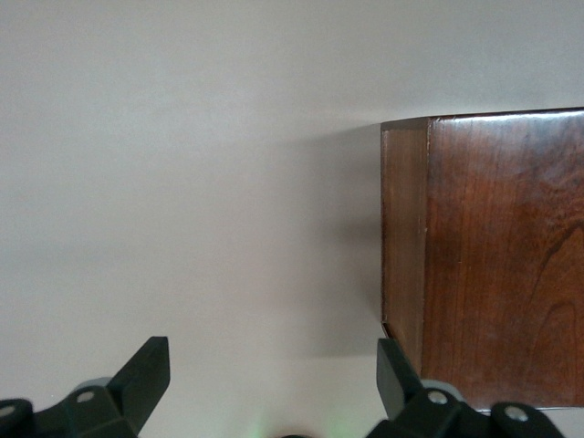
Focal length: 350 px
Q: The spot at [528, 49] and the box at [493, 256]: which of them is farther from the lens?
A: The spot at [528, 49]
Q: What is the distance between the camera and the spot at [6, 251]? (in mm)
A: Roughly 604 mm
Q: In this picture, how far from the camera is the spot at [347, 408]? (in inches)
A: Roughly 26.4 in
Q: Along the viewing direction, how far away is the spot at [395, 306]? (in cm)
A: Roughly 51.7 cm
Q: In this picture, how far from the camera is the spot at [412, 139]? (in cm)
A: Roughly 39.1 cm
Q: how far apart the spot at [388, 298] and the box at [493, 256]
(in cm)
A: Roughly 22.0 cm
